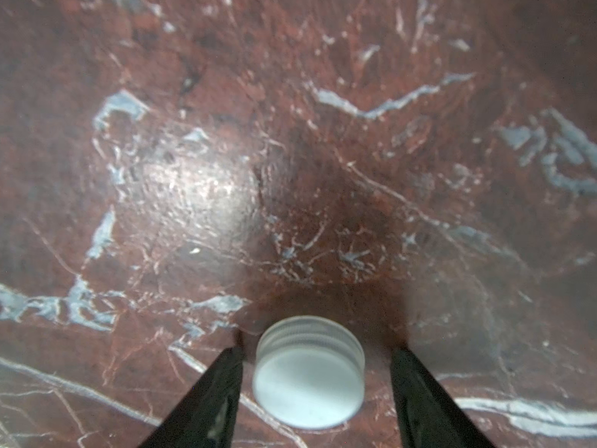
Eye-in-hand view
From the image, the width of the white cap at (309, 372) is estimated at 3.7 centimeters.
